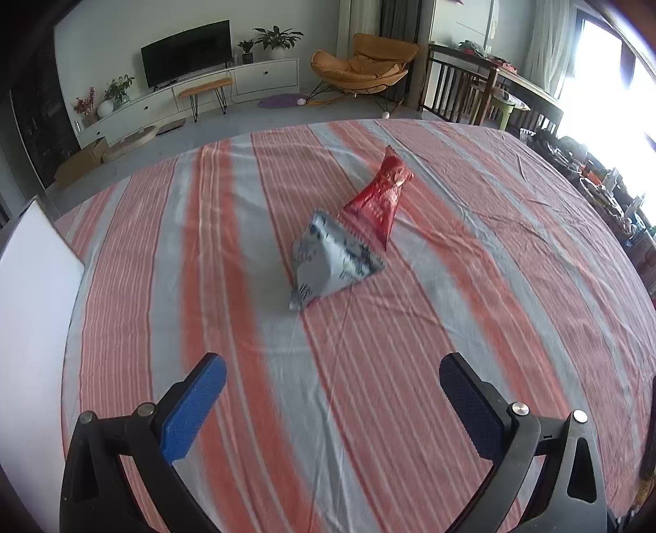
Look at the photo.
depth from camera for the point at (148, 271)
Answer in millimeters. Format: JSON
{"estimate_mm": 164}
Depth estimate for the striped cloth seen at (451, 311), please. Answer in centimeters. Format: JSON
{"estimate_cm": 15.4}
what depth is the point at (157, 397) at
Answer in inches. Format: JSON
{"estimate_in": 4.5}
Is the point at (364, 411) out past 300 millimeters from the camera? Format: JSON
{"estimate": false}
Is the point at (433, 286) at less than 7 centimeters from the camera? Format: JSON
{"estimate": false}
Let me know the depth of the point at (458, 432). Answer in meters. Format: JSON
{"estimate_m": 0.111}
